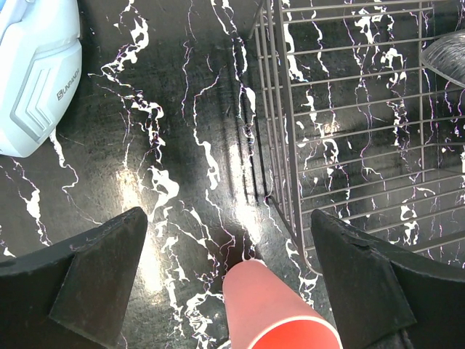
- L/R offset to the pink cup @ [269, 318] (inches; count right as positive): 1.1
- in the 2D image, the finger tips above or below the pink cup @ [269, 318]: above
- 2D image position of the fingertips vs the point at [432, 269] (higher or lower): higher
